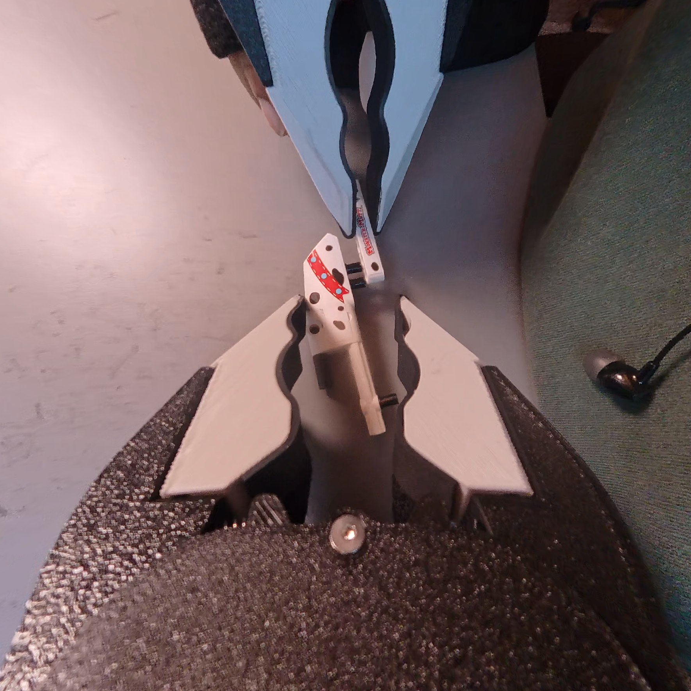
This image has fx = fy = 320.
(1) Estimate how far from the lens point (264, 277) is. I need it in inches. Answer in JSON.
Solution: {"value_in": 6.3}
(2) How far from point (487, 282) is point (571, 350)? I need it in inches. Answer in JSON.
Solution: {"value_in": 2.1}
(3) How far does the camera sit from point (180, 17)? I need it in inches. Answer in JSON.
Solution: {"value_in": 7.3}
